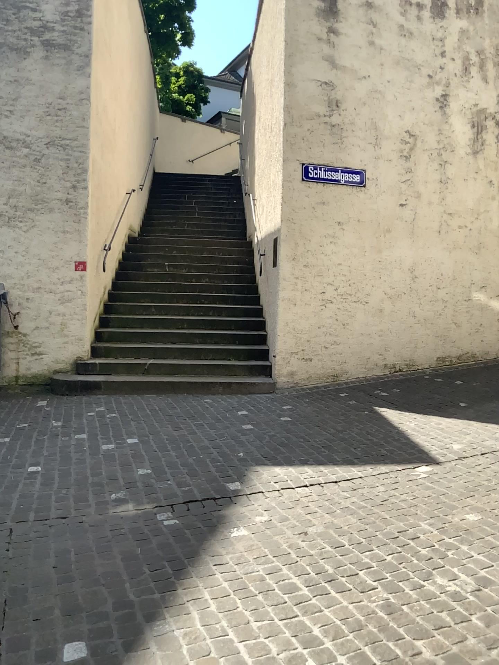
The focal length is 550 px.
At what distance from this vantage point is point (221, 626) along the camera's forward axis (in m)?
2.24

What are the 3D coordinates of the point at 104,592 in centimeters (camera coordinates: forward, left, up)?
(252, 67, -119)

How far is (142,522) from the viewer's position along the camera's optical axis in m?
3.30

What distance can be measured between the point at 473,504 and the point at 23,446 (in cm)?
352

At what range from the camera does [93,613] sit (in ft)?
7.70

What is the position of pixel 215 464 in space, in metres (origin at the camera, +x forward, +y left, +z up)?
(4.34, 0.27, -1.05)

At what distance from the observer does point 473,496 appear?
3596 millimetres

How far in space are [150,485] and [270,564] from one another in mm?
1391

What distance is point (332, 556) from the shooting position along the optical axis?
283 centimetres

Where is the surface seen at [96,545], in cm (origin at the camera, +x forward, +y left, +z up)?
(300, 84, -116)

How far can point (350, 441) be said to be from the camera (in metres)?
4.82

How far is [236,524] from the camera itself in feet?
10.7

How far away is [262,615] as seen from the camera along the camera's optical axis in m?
2.31

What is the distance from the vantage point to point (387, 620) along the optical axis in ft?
7.50
